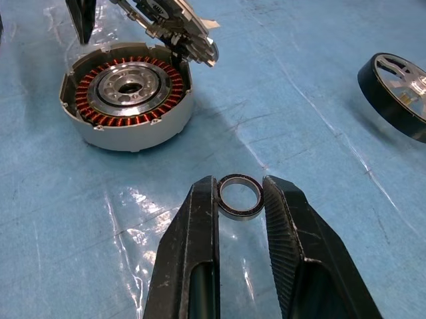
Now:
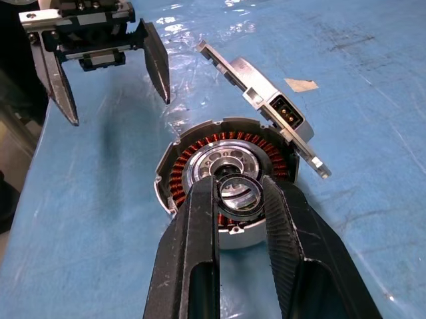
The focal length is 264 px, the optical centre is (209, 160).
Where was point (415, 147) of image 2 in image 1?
[290, 71]
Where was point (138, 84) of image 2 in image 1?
[37, 17]
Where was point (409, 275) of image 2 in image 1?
[279, 154]
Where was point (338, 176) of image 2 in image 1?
[233, 93]
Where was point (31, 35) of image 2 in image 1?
out of view
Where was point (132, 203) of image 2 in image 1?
[43, 125]
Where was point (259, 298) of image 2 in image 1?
[169, 183]
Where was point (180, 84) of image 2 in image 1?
hidden
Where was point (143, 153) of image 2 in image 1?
[51, 82]
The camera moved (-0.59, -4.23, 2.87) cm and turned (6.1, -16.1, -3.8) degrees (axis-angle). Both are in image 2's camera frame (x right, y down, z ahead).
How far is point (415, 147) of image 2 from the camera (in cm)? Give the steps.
Match in image 1: (290, 71)
Lens distortion: small
Corrected for the turn = (290, 71) rotated by (-6.1, 16.1, 3.8) degrees = (383, 100)
Parallax in y = 100 - 147 = -47 px
Pixels from centre = 100 - 160 = -60 px
Depth = (focal length * move down - pixels from centre * move ahead) / parallax = (264 * (-4.23) - (-60) * 2.87) / (-47) = (-1116.72 - (-172.2)) / (-47) = -944.52 / (-47) = 20.1 cm
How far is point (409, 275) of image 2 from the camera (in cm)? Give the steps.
Match in image 1: (279, 154)
Lens distortion: small
Corrected for the turn = (279, 154) rotated by (-6.1, 16.1, 3.8) degrees = (367, 191)
Parallax in y = 191 - 275 = -84 px
Pixels from centre = 191 - 160 = 31 px
Depth = (focal length * move down - pixels from centre * move ahead) / parallax = (264 * (-4.23) - 31 * 2.87) / (-84) = (-1116.72 - 88.97) / (-84) = -1205.69 / (-84) = 14.4 cm
